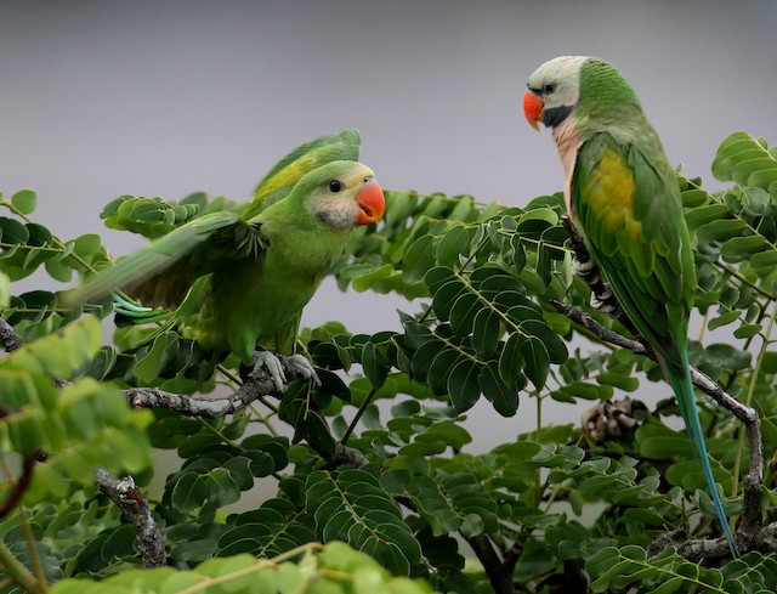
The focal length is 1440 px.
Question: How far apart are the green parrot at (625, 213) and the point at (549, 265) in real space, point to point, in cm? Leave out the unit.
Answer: 7

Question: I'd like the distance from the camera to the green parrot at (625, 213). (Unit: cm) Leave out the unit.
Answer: 91

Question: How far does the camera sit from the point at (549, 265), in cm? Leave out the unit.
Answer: 88

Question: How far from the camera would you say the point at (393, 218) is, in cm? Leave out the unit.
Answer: 105

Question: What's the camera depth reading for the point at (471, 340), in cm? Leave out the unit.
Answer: 88

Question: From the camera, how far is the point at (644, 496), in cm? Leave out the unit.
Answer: 88

